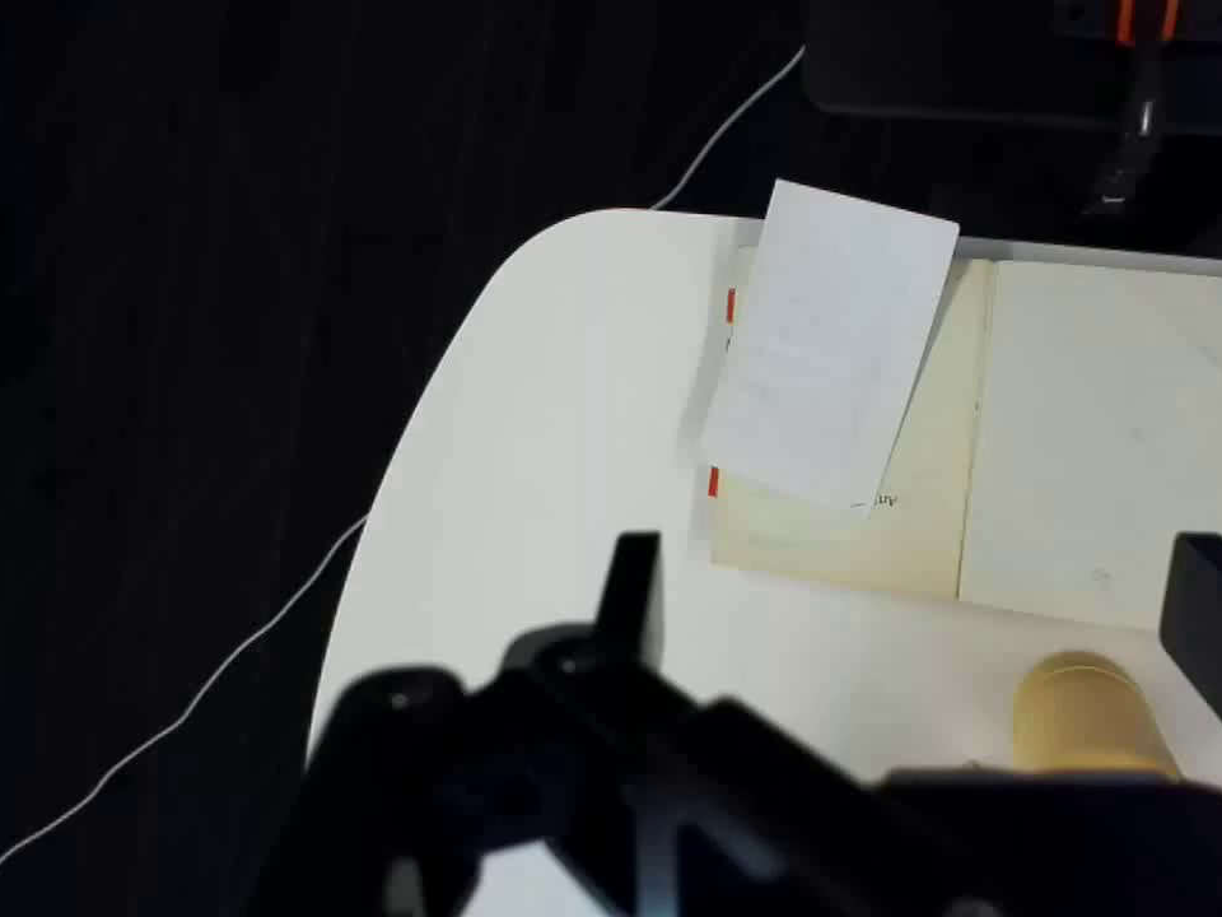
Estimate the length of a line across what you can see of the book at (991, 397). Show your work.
Actual span ≈ 23.6 cm
Opposite edges: (968, 602), (1007, 261)
Apparent span = √((1007 - 968)² + (602 - 261)²) = 343 px
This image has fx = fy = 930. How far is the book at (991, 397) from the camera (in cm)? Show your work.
Distance from the camera = focal length × actual span / apparent span = 930 × 23.6 / 343 = 64.0 cm
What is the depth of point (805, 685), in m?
0.730
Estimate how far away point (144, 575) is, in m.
1.918
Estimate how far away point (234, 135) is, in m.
1.801
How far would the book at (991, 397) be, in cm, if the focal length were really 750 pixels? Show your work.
Distance from the camera = focal length × actual span / apparent span = 750 × 23.6 / 343 = 51.6 cm
